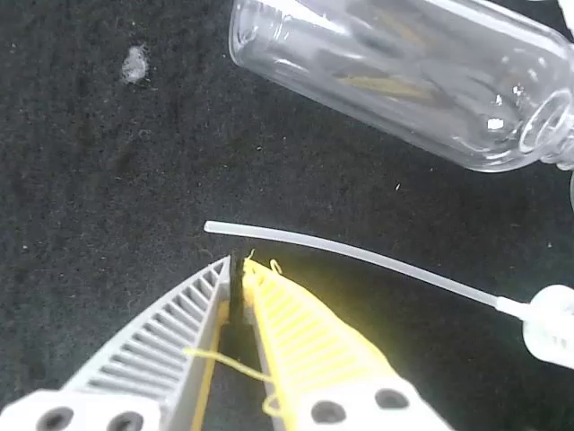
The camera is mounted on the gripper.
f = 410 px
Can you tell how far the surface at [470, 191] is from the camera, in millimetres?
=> 140 mm
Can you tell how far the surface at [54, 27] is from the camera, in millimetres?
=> 151 mm
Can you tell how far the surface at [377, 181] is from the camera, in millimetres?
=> 141 mm
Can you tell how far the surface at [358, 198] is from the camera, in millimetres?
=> 141 mm
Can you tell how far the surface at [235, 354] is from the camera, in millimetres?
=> 137 mm
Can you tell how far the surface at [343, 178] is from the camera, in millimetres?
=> 142 mm
